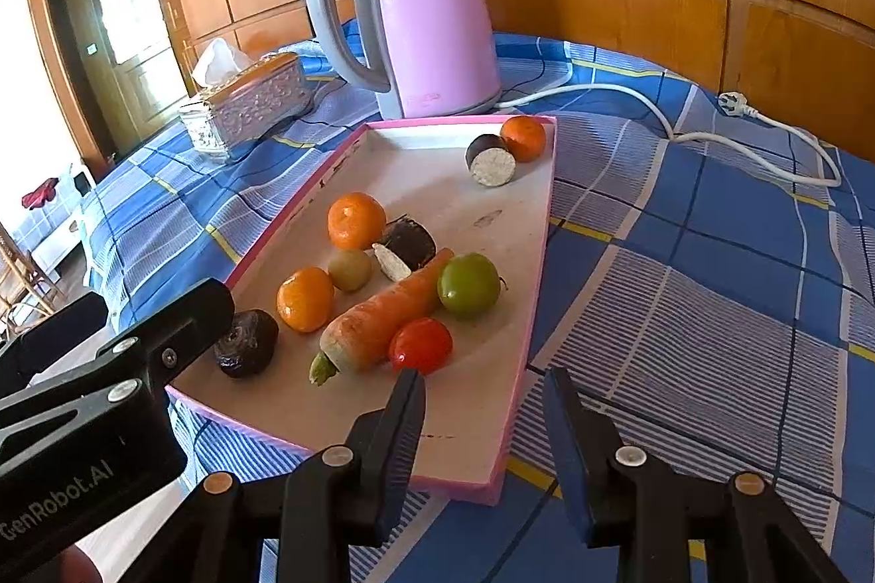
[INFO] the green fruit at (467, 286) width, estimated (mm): 31
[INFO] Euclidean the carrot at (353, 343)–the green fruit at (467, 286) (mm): 62
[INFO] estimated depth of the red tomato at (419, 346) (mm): 184
